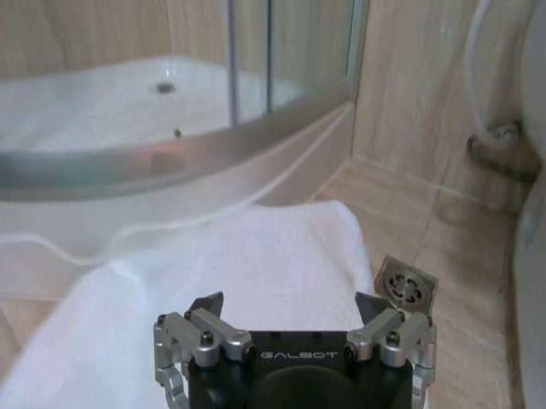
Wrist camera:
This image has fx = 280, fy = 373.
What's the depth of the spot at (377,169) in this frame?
84.1 cm.
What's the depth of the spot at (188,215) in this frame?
48.3 cm.
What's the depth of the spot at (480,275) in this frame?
56.7 cm.
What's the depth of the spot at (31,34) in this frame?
84.4 cm.
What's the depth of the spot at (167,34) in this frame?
111.3 cm.
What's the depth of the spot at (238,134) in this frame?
51.0 cm.
